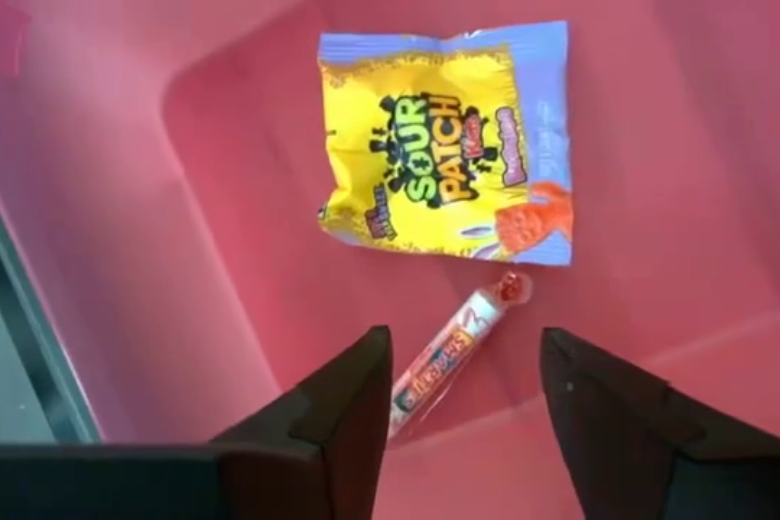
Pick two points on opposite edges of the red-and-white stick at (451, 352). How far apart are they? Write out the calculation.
True size ≈ 1.4 cm
Opposite edges: (433, 336), (464, 363)
Size in pixels = √((464 - 433)² + (363 - 336)²) = 41 px
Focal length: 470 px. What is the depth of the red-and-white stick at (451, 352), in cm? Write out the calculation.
Distance = focal length × true size / size in pixels = 470 × 1.4 / 41 = 16.0 cm
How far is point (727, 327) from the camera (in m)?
0.156
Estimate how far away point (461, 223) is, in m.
0.152
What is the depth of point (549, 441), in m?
0.169
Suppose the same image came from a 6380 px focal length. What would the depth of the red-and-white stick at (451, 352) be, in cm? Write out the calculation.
Distance = focal length × true size / size in pixels = 6380 × 1.4 / 41 = 217.9 cm
